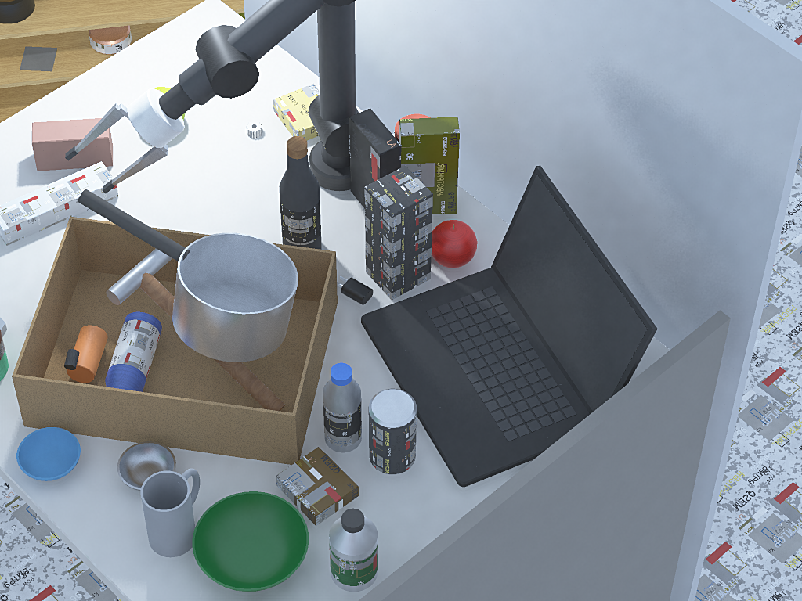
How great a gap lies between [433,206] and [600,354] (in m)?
0.426

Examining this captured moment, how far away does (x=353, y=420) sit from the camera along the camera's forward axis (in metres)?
2.758

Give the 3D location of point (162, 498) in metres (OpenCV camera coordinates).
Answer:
(-0.325, 0.270, 2.696)

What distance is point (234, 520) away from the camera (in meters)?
2.720

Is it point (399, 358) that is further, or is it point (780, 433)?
point (780, 433)

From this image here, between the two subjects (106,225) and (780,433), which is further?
(780,433)

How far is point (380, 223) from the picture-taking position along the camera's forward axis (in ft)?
9.463

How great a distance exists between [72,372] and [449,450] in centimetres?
55.9

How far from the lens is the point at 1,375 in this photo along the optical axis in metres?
2.880

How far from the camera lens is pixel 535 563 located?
2813mm

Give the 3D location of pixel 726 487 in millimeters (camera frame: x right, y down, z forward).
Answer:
(610, 351, 3710)

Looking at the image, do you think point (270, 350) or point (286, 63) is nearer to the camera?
point (270, 350)

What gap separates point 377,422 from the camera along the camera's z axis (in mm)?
2698

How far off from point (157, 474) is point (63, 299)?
1.349ft

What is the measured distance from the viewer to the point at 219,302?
2.854 m

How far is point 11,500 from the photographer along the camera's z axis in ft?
12.086

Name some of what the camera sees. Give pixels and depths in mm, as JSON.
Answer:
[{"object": "box", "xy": [398, 232], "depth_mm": 2873}, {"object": "bowl", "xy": [144, 462], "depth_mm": 2792}]

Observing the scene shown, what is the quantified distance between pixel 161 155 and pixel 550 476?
0.768 metres
